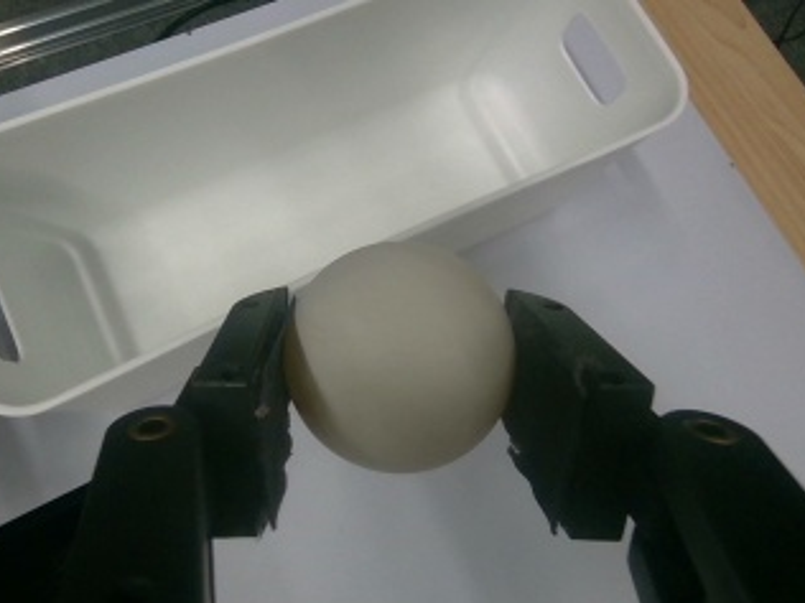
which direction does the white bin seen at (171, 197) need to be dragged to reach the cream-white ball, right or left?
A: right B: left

A

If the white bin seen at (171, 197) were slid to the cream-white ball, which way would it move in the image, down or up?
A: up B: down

B

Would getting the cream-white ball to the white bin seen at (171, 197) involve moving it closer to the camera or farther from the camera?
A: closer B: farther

B

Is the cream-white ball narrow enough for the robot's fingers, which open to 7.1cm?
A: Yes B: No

A

